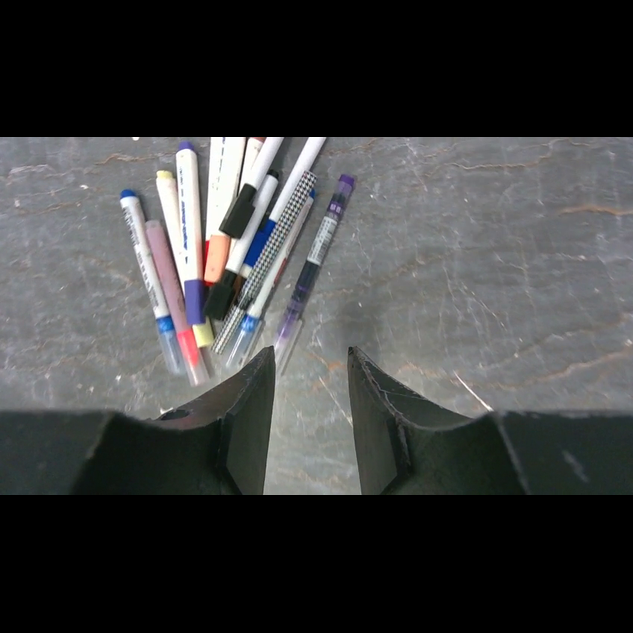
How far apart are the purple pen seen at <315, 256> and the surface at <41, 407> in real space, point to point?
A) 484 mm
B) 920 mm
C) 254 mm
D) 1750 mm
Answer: C) 254 mm
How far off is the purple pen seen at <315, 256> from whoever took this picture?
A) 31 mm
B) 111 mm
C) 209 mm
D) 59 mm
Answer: C) 209 mm
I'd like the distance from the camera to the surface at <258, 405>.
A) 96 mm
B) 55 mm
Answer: A) 96 mm
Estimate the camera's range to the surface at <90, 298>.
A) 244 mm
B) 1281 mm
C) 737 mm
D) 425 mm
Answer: A) 244 mm
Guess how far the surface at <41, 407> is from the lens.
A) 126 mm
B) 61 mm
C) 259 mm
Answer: C) 259 mm
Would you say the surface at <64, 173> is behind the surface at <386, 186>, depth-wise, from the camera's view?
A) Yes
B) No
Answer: A) Yes
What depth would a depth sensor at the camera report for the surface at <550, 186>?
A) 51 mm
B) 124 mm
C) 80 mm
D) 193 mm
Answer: D) 193 mm
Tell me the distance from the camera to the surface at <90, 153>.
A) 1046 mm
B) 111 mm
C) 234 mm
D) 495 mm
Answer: C) 234 mm
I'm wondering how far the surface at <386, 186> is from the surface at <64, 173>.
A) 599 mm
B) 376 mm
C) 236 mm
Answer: C) 236 mm
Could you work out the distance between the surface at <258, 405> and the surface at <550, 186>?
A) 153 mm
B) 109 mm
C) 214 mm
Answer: C) 214 mm
